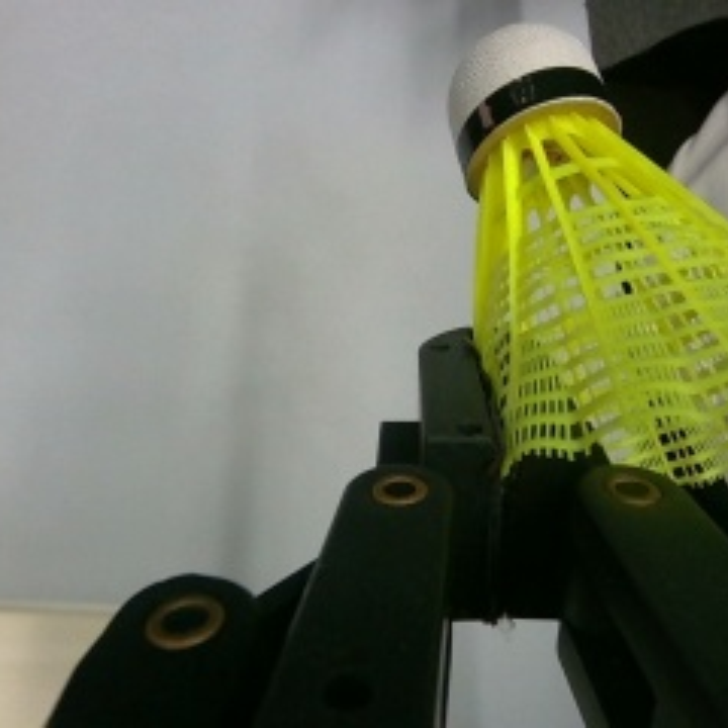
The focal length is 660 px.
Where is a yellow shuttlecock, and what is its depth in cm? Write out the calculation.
Position in the image: (653, 316)
Edges: (505, 428), (712, 210)
Span in the image = √((712 − 505)² + (428 − 210)²) = 301 px
Physical span ≈ 4.0 cm
Distance from the camera = focal length × physical span / span in the image = 660 × 4.0 / 301 = 8.8 cm
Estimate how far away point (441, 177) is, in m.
0.37
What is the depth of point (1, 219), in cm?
34.1
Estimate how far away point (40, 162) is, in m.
0.35
